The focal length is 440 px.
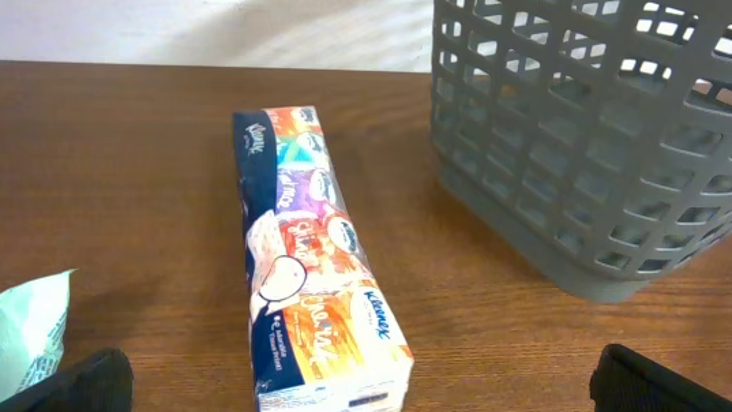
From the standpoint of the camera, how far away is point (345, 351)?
207mm

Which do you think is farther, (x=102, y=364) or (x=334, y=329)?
(x=334, y=329)

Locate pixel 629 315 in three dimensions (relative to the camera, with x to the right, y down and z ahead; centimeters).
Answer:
(18.5, 7.7, 30.2)

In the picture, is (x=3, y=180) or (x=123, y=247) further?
(x=3, y=180)

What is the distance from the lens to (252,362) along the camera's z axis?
0.678 ft

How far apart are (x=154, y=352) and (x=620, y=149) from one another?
288 millimetres

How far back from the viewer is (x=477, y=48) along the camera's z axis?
11.75 inches

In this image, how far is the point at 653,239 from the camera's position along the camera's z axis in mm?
248

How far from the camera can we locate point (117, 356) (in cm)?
9.1

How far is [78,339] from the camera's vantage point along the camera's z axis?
0.875 ft

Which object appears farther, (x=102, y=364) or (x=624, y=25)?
(x=624, y=25)

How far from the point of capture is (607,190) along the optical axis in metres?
0.253

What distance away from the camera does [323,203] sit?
287mm

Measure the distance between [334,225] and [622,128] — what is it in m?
0.166

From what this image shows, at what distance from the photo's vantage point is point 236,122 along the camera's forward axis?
1.221 ft

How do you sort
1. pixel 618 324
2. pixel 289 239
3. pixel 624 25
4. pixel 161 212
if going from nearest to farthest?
pixel 624 25
pixel 289 239
pixel 618 324
pixel 161 212

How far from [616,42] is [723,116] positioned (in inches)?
2.26

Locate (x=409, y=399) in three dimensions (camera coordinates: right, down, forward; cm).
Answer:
(2.5, 11.0, 24.8)

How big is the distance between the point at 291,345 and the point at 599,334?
0.209 meters

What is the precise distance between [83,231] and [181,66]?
0.316 m

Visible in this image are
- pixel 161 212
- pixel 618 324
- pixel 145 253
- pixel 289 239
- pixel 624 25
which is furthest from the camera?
pixel 161 212

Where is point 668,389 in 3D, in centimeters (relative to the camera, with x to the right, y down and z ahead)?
(4.9, 3.0, 6.9)

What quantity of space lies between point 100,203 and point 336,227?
0.221 m
